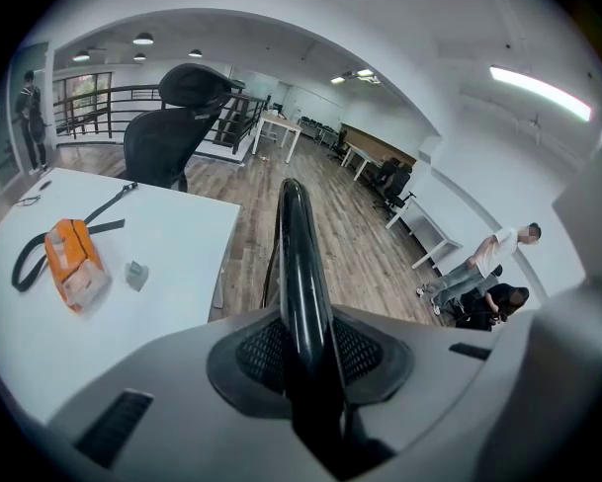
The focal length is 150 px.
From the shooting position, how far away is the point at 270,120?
7.008 ft

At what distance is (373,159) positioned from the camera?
12.218ft

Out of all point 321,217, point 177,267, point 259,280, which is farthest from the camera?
point 321,217

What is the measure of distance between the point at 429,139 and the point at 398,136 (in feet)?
3.789

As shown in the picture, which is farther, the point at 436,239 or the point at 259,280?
the point at 436,239

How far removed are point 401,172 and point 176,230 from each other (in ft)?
12.182

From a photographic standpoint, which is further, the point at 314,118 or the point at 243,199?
the point at 314,118

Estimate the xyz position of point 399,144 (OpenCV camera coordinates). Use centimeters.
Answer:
(267.1, -257.7, 308.3)

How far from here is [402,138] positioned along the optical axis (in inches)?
117.16

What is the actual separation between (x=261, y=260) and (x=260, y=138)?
3.746 metres

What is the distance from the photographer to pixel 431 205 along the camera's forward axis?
2459 mm

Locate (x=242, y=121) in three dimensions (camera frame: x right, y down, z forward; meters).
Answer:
(-0.868, -1.736, 1.722)

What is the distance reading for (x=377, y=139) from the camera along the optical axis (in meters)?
3.836

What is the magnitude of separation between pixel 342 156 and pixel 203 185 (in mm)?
4988

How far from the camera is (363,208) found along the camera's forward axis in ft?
9.058

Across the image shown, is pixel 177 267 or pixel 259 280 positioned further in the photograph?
pixel 259 280

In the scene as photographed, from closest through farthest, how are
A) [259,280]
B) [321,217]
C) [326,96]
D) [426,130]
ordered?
1. [259,280]
2. [321,217]
3. [426,130]
4. [326,96]

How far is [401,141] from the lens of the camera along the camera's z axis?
9.900 ft

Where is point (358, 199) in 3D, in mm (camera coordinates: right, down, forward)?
(1255, -915, 3037)

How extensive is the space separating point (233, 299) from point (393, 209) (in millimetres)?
3780

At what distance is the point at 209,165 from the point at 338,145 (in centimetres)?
450.0

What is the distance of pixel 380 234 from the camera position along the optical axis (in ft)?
7.676

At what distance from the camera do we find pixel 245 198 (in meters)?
1.624
